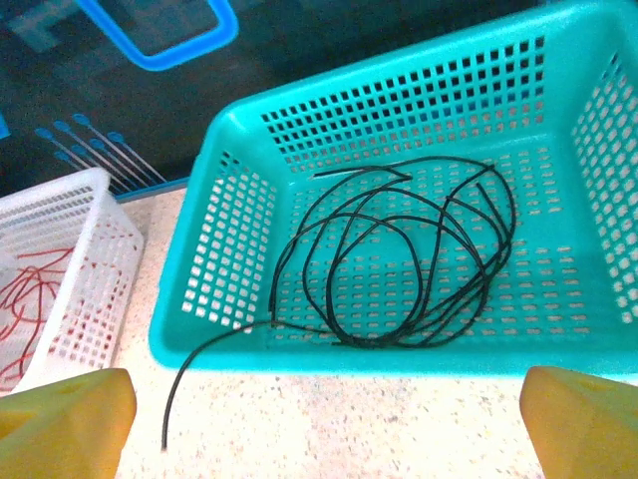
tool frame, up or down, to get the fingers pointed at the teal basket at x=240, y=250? down
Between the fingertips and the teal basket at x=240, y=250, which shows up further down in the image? the fingertips
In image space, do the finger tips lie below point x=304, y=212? yes
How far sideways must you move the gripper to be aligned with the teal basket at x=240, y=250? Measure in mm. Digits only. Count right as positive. -79
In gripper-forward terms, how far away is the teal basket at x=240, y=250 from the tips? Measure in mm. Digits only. 266
